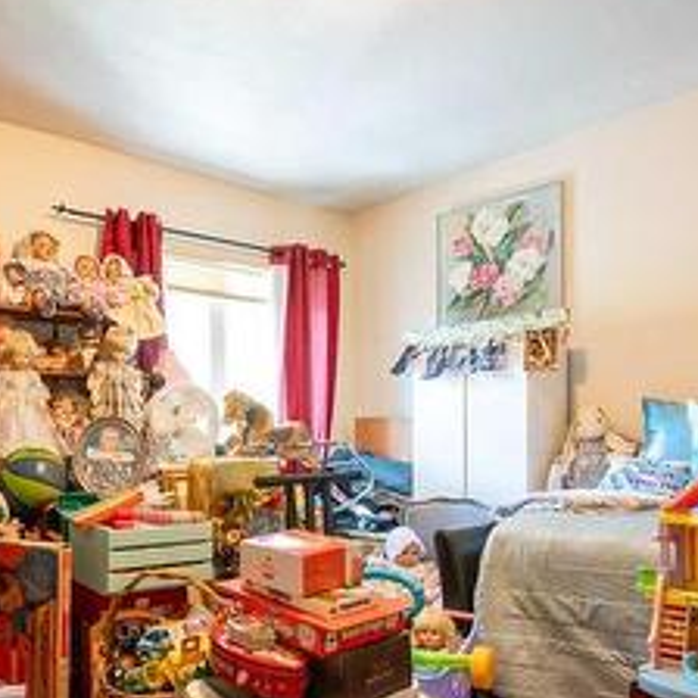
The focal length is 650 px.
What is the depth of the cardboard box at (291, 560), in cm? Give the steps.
Edges: (239, 564), (358, 564)
Actual size ≈ 19.7 cm
Size in the image = 358 - 239 = 119 px
Distance = focal length · actual size / size in the image = 650 · 19.7 / 119 = 107.6 cm
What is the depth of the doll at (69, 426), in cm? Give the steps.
Edges: (64, 392), (75, 453)
Actual size ≈ 24.9 cm
Size in the image = √((75 - 64)² + (453 - 392)²) = 62 px
Distance = focal length · actual size / size in the image = 650 · 24.9 / 62 = 261.0 cm
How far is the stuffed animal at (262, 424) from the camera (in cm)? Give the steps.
Edges: (227, 442), (313, 442)
Actual size ≈ 30.8 cm
Size in the image = 313 - 227 = 86 px
Distance = focal length · actual size / size in the image = 650 · 30.8 / 86 = 232.8 cm
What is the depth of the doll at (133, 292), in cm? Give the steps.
Edges: (127, 262), (136, 339)
Actual size ≈ 32.5 cm
Size in the image = √((136 - 127)² + (339 - 262)²) = 78 px
Distance = focal length · actual size / size in the image = 650 · 32.5 / 78 = 270.8 cm
